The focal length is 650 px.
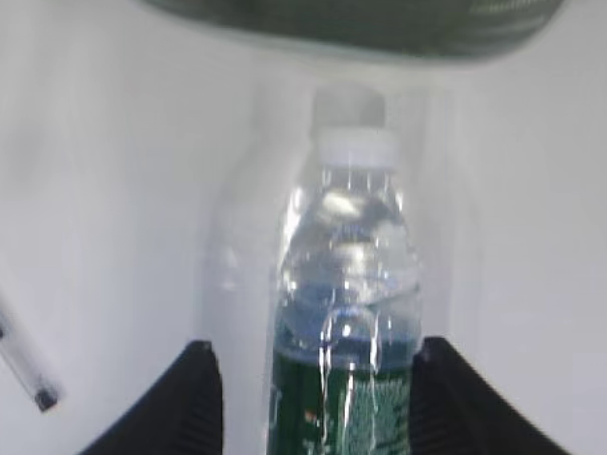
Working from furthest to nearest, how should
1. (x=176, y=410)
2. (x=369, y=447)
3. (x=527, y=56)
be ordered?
(x=527, y=56) → (x=369, y=447) → (x=176, y=410)

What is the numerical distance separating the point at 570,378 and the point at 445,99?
0.14 meters

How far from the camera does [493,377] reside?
302mm

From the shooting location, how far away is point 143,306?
30.1 cm

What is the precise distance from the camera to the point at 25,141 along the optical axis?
29.1 cm

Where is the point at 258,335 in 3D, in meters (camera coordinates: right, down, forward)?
(-0.020, 0.050, 0.302)

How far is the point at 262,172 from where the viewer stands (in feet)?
0.95

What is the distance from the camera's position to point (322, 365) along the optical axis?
245 millimetres

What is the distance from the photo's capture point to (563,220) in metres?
0.29

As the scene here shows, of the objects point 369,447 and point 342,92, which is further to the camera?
point 342,92

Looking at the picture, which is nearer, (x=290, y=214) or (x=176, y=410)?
(x=176, y=410)

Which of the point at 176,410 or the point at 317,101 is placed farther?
the point at 317,101

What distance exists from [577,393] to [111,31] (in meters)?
0.27

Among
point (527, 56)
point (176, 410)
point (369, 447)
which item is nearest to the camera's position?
point (176, 410)

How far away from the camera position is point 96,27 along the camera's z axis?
283 mm

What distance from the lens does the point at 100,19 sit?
0.928 ft

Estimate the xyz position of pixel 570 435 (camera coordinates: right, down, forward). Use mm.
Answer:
(125, 97, 305)

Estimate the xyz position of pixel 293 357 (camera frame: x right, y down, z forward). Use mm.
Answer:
(-4, 50, 252)

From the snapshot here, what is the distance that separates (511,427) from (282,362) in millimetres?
177

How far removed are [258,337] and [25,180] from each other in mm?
125

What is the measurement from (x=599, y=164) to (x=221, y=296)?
0.586ft

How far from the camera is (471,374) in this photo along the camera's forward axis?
98 mm

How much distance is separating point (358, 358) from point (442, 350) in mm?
138
